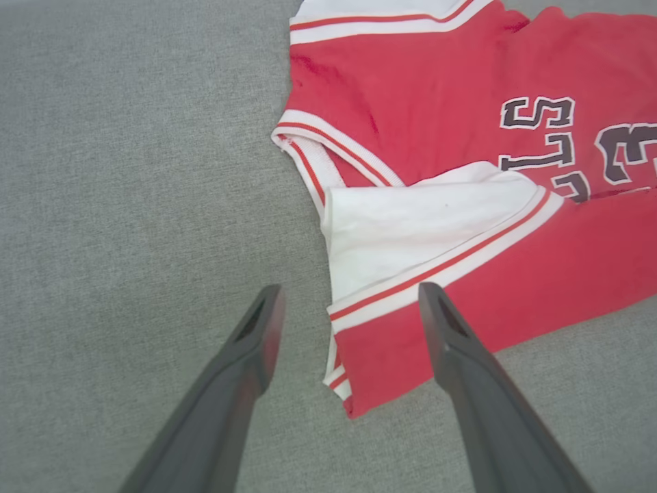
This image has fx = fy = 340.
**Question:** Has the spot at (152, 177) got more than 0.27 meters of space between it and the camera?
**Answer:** No.

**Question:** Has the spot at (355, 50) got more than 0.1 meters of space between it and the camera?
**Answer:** Yes.

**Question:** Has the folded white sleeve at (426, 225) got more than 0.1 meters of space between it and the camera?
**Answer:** Yes.

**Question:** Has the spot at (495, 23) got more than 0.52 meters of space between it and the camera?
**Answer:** No.

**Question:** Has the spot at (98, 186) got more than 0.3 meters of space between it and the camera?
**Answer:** No.

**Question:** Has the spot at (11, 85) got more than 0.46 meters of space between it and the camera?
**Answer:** No.

